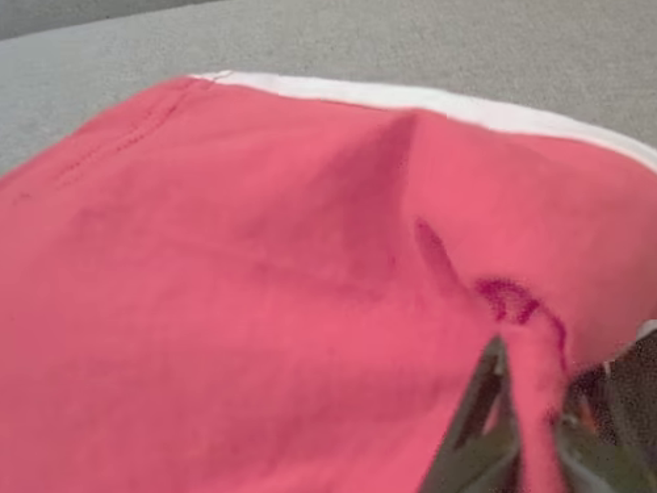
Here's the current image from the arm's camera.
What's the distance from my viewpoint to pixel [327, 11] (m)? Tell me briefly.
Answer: About 0.29 m from the camera.
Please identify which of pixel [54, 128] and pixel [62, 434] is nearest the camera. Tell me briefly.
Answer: It's pixel [62, 434].
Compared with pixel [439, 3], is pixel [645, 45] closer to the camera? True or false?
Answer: True.
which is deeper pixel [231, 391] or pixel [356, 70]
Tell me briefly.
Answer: It's pixel [356, 70].
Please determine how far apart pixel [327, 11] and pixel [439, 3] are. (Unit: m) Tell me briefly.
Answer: Around 0.05 m, point to point.
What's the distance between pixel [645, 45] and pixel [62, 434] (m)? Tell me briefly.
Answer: Estimated: 0.23 m.
